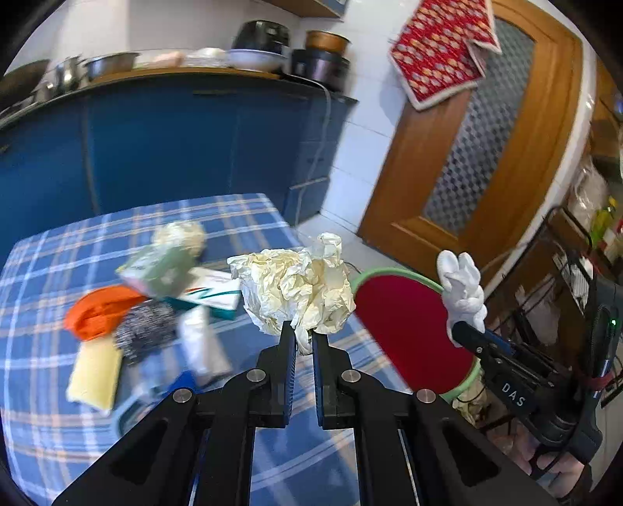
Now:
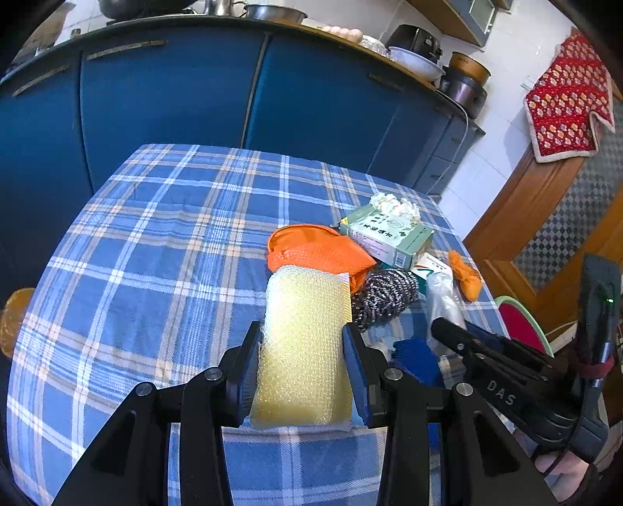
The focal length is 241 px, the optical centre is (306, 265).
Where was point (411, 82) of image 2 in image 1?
[245, 81]
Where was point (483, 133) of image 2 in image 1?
[355, 101]
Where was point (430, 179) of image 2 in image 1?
[307, 164]
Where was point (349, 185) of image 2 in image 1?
[157, 221]
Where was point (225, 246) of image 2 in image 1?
[53, 323]
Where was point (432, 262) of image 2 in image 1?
[212, 278]
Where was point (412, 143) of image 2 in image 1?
[270, 139]
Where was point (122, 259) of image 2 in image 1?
[9, 350]
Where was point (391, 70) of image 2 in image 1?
[219, 78]
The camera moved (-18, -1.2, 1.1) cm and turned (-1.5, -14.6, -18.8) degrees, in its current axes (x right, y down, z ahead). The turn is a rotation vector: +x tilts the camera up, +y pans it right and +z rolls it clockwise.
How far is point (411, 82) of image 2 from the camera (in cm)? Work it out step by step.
Match in image 1: (245, 81)
Lens distortion: too large to triangulate
Depth ~ 54.1 cm
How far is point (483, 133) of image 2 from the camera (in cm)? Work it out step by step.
Match in image 1: (355, 101)
Lens distortion: too large to triangulate
Depth ~ 90.8 cm
